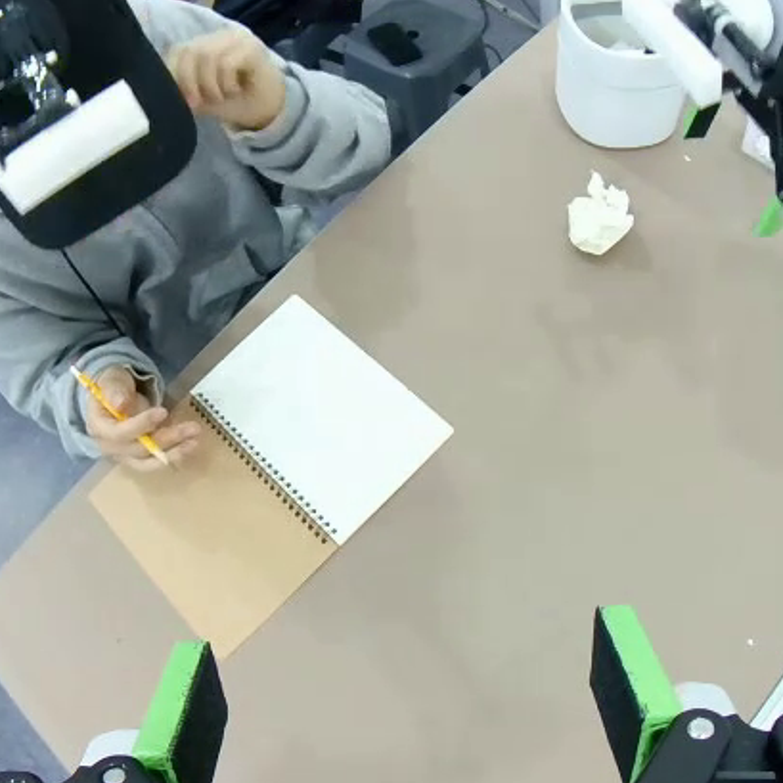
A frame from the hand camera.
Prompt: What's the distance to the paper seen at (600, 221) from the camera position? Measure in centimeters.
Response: 61.8

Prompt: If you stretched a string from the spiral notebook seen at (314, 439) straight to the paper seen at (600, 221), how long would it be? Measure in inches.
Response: 13.6

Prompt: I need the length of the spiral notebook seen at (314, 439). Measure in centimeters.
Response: 28.1

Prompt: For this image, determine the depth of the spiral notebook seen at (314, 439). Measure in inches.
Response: 24.0

